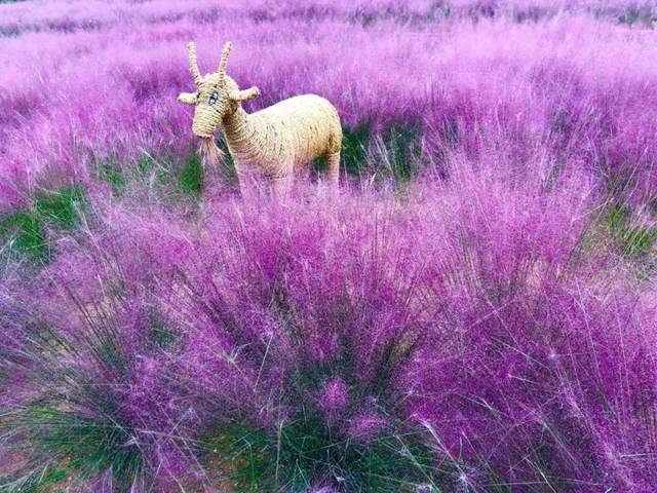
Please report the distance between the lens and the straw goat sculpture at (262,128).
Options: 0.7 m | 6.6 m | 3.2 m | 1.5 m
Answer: 3.2 m
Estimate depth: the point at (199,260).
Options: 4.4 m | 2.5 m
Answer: 2.5 m
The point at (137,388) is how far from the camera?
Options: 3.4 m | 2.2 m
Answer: 2.2 m
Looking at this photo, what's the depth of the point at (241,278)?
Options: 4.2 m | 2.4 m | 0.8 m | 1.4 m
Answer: 2.4 m
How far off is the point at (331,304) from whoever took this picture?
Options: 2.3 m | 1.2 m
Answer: 2.3 m
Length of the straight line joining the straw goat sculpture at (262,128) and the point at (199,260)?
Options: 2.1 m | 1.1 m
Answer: 1.1 m
